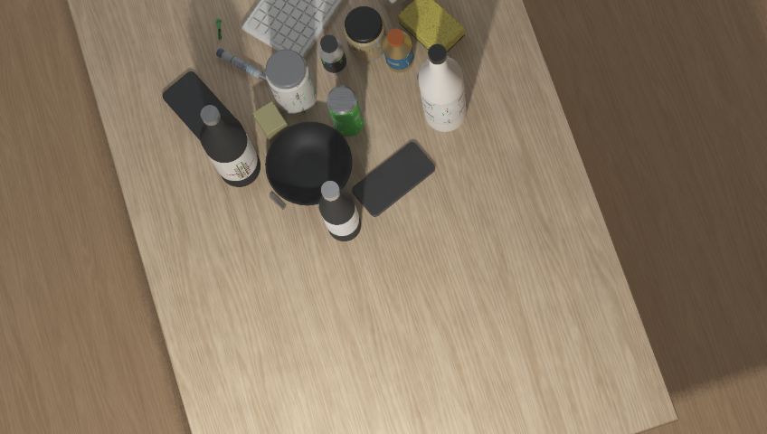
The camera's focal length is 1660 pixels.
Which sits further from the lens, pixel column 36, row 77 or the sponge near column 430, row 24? Pixel column 36, row 77.
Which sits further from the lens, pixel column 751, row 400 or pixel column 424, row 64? Pixel column 751, row 400.
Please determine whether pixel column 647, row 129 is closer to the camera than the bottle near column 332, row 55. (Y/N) N.
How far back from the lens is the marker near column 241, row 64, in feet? 9.9 ft.
